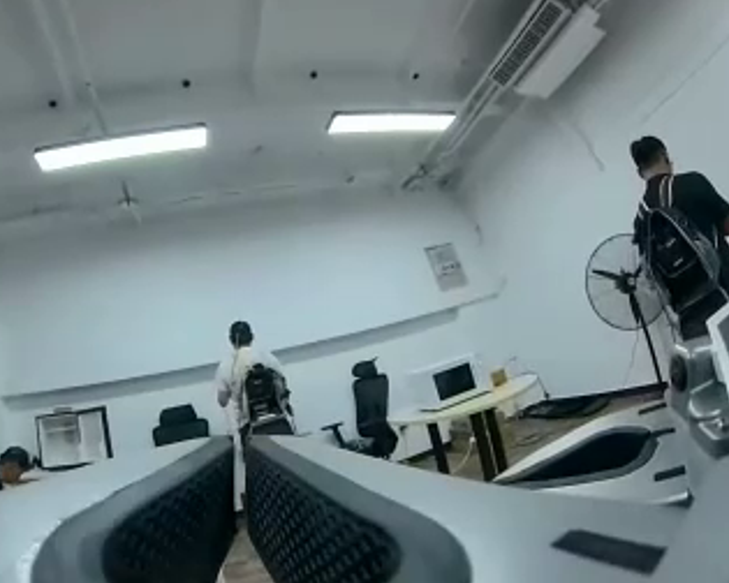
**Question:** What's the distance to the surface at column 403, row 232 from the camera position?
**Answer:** 4.271 meters.

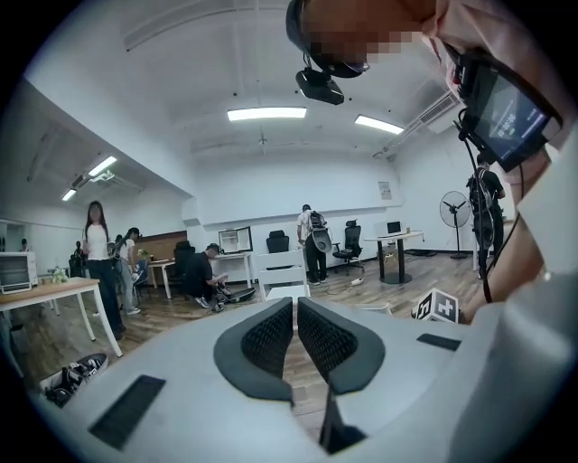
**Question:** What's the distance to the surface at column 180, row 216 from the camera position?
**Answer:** 2.750 meters.

